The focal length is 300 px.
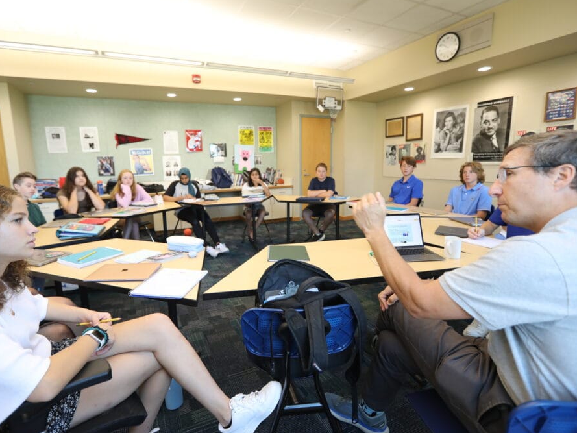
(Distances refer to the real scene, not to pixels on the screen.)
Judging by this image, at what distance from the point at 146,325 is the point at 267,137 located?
19.4ft

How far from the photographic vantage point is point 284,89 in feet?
18.3

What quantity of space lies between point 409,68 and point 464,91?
3.06 ft

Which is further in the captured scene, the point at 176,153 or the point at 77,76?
the point at 176,153

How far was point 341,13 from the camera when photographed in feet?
12.2

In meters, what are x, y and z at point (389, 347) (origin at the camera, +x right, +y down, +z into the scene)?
(0.43, 0.57, 1.33)

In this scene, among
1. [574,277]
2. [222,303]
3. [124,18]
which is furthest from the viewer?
[124,18]

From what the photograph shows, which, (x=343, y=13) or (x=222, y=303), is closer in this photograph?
(x=222, y=303)

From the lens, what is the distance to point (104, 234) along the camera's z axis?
2.58m

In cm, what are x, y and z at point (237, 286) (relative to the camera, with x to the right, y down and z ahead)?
(-25, 34, 145)

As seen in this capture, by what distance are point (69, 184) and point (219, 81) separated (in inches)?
110

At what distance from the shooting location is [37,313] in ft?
3.71

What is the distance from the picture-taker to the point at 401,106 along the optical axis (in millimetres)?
5895

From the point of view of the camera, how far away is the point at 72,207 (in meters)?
3.60

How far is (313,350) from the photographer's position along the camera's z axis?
3.45 feet

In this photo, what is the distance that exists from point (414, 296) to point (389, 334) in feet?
1.50

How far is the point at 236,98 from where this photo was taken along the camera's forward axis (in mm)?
5687

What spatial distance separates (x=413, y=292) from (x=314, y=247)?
1.16 m

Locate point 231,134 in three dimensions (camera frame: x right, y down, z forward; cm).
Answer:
(-122, -173, 627)

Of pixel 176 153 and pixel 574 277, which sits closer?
pixel 574 277

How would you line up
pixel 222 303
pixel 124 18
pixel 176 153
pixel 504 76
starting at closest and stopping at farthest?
pixel 222 303 < pixel 124 18 < pixel 504 76 < pixel 176 153

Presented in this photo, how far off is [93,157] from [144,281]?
484 centimetres

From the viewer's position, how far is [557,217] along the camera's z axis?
897 mm
